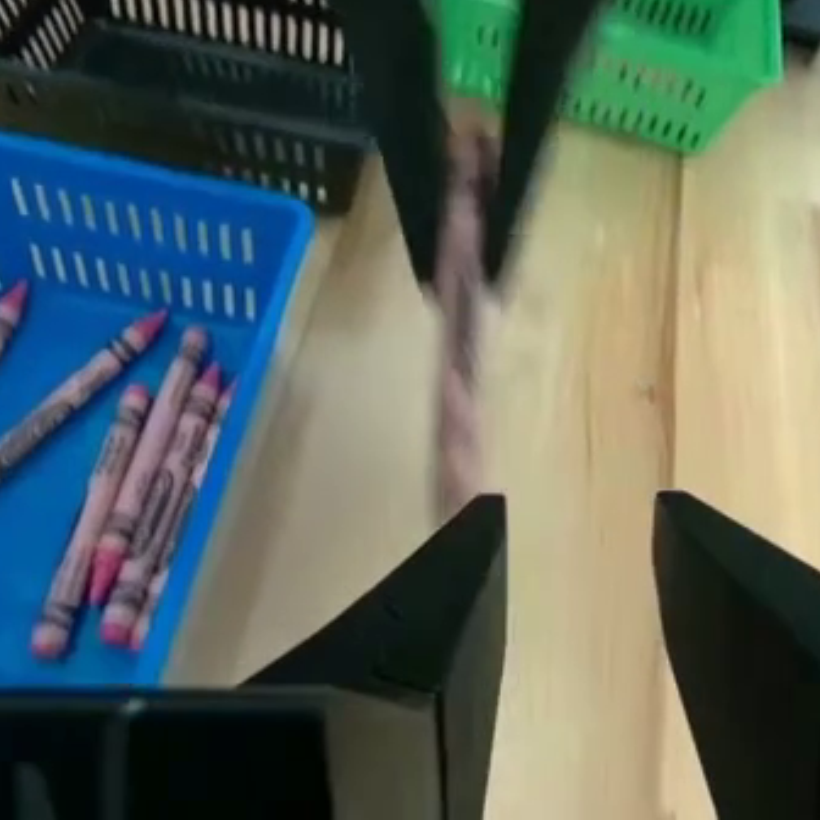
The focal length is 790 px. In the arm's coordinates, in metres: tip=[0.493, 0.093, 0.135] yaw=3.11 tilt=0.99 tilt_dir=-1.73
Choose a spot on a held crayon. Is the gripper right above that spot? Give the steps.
Held crayon: at (460, 308)
Where the gripper would land: (459, 735)
Gap right in the picture ≈ -0.018 m
Gap up in the picture ≈ 0.054 m
Picture right, in the arm's axes = (cos(yaw), sin(yaw)) = (cos(3.11), sin(3.11)) = (-1.000, 0.032)
Picture up, in the arm's axes = (-sin(yaw), cos(yaw)) = (-0.032, -1.000)
Move = gap right · picture right + gap up · picture up = -0.018 · (-1.000, 0.032) + 0.054 · (-0.032, -1.000) = (0.016, -0.055) m
Goal = tip + move = (0.493, 0.093) + (0.016, -0.055) = (0.509, 0.038) m
Length of the move = √(0.016² + (-0.055)²) = 0.057 m
Lined up (within 0.02 m)? 0.057 ≥ 0.02, so no
